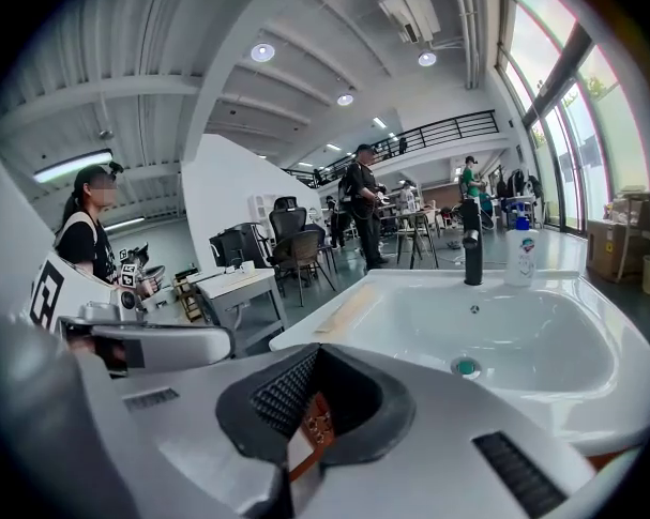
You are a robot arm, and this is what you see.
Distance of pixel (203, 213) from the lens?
around 226.7 centimeters

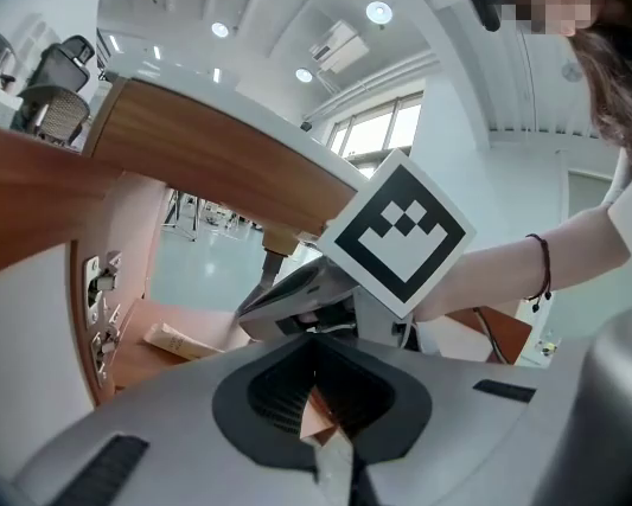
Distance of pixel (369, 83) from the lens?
around 337.0 centimeters

